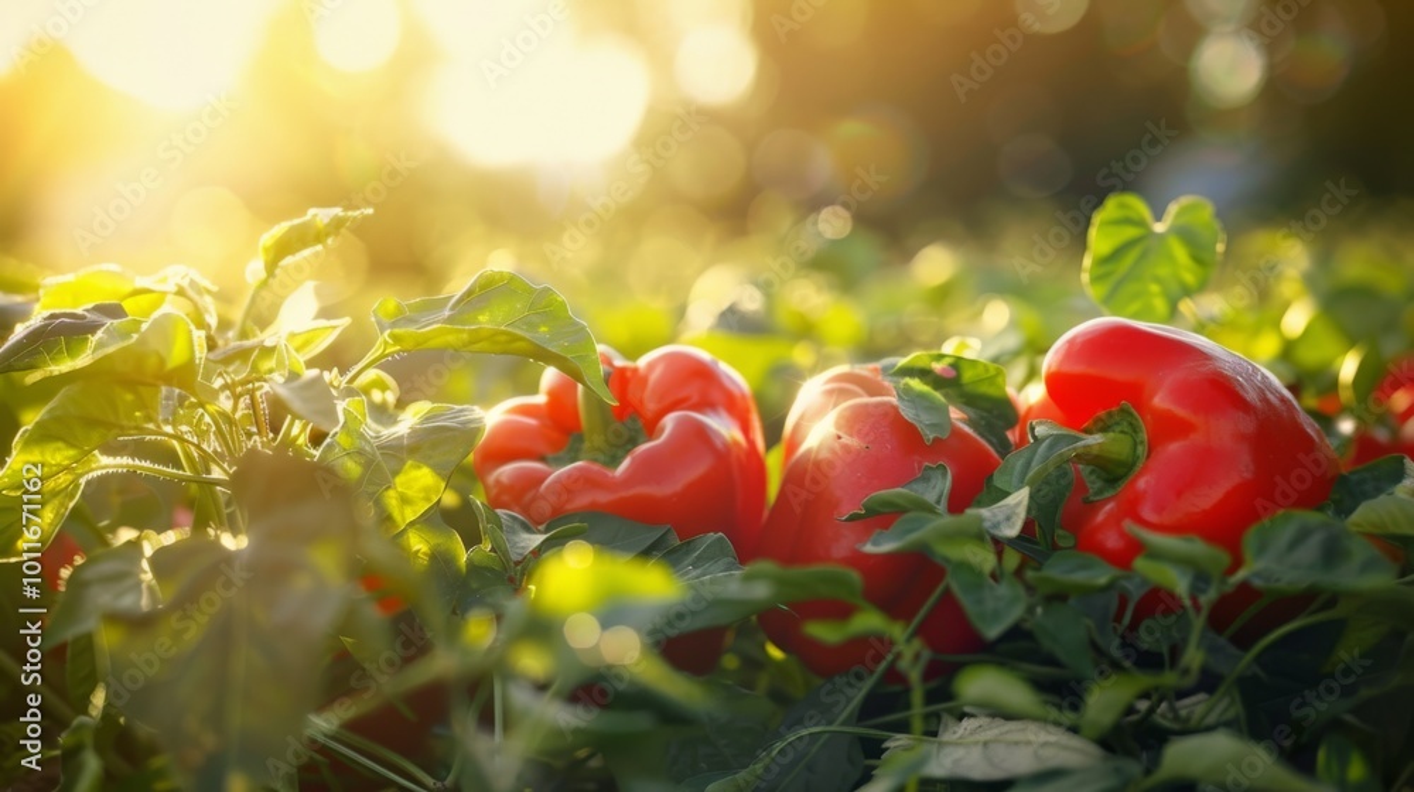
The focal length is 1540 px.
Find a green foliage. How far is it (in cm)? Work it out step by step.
Pixel: (1150, 255)
Opposite edges: (1085, 282), (1222, 228)
Apparent size = sqrt((1222 - 1085)**2 + (282 - 228)**2) = 147 px
Physical size ~ 5.3 cm
Depth = focal length * physical size / apparent size = 1540 * 5.3 / 147 = 55.5 cm
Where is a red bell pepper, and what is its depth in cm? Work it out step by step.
Pixel: (836, 485)
Opposite edges: (861, 369), (864, 664)
Apparent size = sqrt((864 - 861)**2 + (664 - 369)**2) = 295 px
Physical size ~ 8.7 cm
Depth = focal length * physical size / apparent size = 1540 * 8.7 / 295 = 45.4 cm
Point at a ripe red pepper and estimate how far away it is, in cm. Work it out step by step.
Pixel: (637, 456)
Opposite edges: (487, 419), (764, 490)
Apparent size = sqrt((764 - 487)**2 + (490 - 419)**2) = 286 px
Physical size ~ 9.4 cm
Depth = focal length * physical size / apparent size = 1540 * 9.4 / 286 = 50.6 cm
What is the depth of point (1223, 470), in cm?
41.7
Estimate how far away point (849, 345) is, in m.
0.75
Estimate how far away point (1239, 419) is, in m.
0.42
